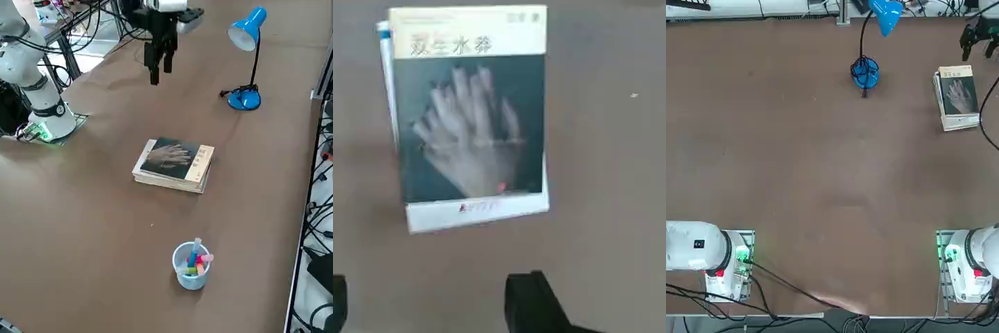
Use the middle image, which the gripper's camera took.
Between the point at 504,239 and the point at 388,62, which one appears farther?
the point at 504,239

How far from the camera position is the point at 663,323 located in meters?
0.615

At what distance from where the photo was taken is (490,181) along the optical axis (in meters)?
0.430

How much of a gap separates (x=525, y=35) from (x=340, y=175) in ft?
0.887

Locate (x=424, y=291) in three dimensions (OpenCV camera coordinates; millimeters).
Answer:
(-103, 170, 498)

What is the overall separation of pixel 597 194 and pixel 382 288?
12.54 inches

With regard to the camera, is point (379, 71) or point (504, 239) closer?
point (379, 71)

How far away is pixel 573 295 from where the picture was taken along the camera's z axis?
56.1 cm

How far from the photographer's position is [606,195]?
538mm

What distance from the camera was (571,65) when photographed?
48.4 centimetres

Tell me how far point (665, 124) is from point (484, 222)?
0.924ft

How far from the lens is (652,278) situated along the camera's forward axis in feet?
1.935

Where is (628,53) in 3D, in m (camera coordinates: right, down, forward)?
(0.165, -0.146, 0.501)

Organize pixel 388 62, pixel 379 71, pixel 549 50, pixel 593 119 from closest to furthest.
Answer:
pixel 388 62 < pixel 379 71 < pixel 549 50 < pixel 593 119

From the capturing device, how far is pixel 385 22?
0.372 meters

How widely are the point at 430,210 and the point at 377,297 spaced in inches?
6.30

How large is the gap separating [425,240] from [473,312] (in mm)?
129

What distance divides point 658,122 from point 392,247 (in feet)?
1.299

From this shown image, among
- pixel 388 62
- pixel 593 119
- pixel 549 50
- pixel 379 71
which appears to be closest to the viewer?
pixel 388 62

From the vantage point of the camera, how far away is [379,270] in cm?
47.6

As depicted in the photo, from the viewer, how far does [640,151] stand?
53.7 centimetres

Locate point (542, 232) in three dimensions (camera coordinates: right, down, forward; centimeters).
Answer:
(5.7, 9.1, 52.5)

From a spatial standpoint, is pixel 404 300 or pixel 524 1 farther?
pixel 404 300
